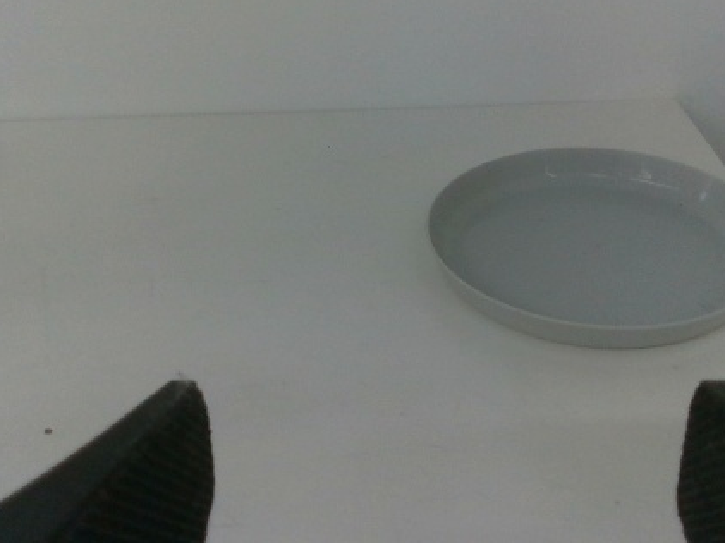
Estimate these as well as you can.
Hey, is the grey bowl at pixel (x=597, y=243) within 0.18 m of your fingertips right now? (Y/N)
N.
